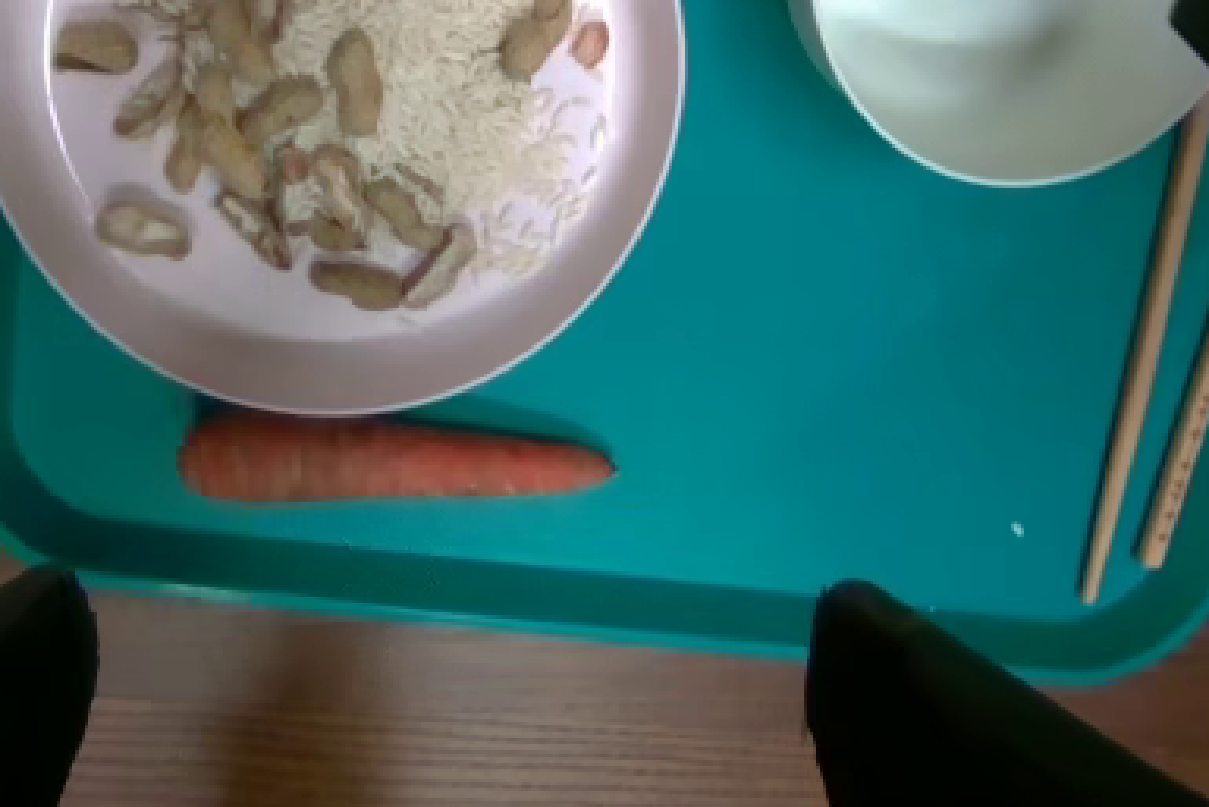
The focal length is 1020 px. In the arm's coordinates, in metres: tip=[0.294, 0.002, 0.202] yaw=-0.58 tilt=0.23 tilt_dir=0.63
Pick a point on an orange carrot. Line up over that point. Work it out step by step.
Orange carrot: at (259, 460)
Where the gripper would land: (394, 212)
Error right in the picture: about -0.039 m
Error up in the picture: about -0.067 m
Picture right, in the arm's axes = (cos(yaw), sin(yaw)) = (cos(-0.58), sin(-0.58)) = (0.836, -0.548)
Picture up, in the arm's axes = (-sin(yaw), cos(yaw)) = (0.548, 0.836)
Move = error right * picture right + error up * picture up = -0.039 * (0.836, -0.548) + (-0.067) * (0.548, 0.836) = (-0.069, -0.035) m
Target = tip + move = (0.294, 0.002) + (-0.069, -0.035) = (0.225, -0.033) m
Distance to move = sqrt((-0.069)^2 + (-0.035)^2) = 0.077 m
Lined up to begin with (within 0.02 m)? 0.077 >= 0.02, so no
